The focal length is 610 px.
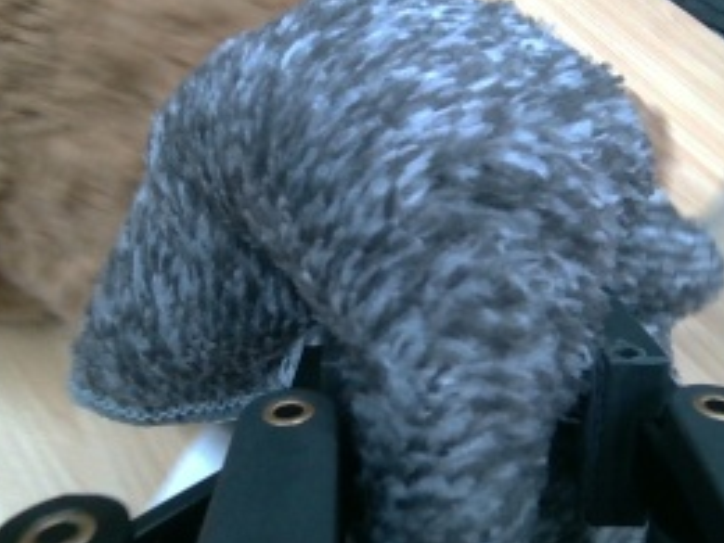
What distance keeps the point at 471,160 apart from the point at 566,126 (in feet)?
0.05

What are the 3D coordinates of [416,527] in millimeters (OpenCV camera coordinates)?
(6, 28, 67)

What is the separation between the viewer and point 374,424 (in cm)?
7.1

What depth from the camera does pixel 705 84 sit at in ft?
1.26

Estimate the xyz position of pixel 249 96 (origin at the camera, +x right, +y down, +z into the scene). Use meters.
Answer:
(-0.015, -0.024, 0.085)

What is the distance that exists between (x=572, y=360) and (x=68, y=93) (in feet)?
0.52

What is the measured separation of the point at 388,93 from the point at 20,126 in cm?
14.1

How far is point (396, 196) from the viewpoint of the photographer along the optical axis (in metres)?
0.07

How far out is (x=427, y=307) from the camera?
7.0 centimetres

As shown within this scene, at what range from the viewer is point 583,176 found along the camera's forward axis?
7.6 centimetres

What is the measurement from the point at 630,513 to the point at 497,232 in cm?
3.9

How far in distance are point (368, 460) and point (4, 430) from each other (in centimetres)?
17.0

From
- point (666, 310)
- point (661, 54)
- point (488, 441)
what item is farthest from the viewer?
point (661, 54)

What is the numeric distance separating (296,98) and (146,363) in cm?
6.5

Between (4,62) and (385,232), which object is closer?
(385,232)

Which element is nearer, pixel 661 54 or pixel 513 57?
pixel 513 57

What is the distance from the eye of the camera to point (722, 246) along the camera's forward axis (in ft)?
0.98

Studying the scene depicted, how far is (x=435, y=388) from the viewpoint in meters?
0.07

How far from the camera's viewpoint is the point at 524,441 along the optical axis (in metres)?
0.07

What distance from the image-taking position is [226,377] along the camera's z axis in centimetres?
11.9

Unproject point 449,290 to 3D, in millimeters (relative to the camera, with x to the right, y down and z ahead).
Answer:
(10, 2, 70)

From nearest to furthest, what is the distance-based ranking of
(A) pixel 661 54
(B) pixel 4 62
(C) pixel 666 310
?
1. (C) pixel 666 310
2. (B) pixel 4 62
3. (A) pixel 661 54

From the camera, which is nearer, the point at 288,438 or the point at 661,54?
the point at 288,438
